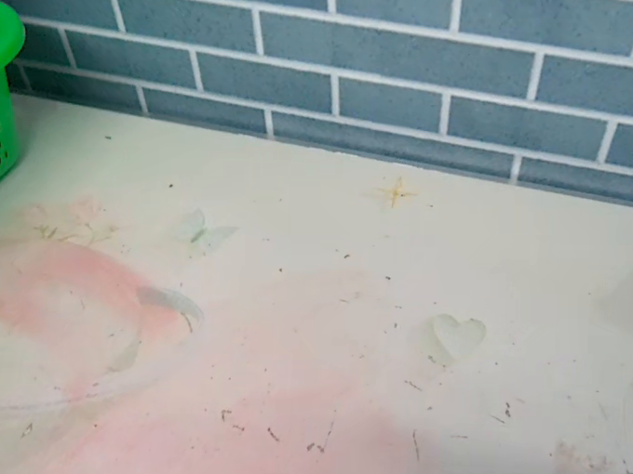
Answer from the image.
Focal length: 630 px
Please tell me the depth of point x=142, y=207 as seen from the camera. 47.6 cm
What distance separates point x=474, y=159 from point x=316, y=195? 13.7 cm
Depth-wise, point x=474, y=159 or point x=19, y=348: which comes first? point x=19, y=348
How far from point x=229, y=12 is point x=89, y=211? 17.8 cm
